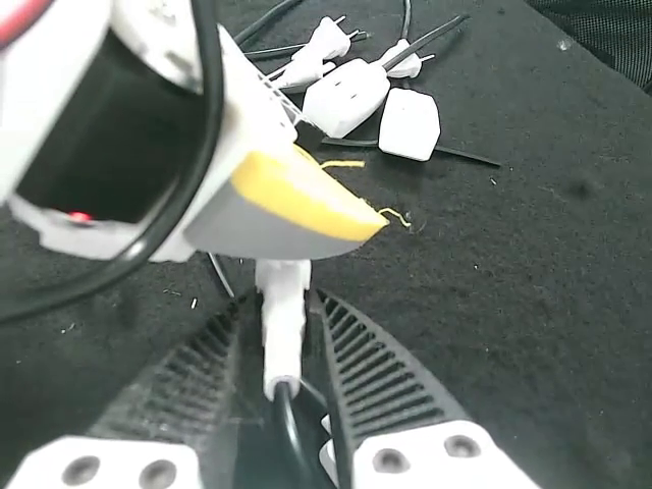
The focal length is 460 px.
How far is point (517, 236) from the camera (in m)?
0.261
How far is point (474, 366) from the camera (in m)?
0.209
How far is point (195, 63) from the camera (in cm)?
8.0
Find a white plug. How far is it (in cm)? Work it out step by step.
Position in the image: (411, 129)
Endpoints: (382, 117), (440, 131)
Apparent size = √((440 − 382)² + (131 − 117)²) = 60 px
Physical size ≈ 3.3 cm
Depth = focal length × physical size ÷ apparent size = 460 × 3.3 ÷ 60 = 25.3 cm
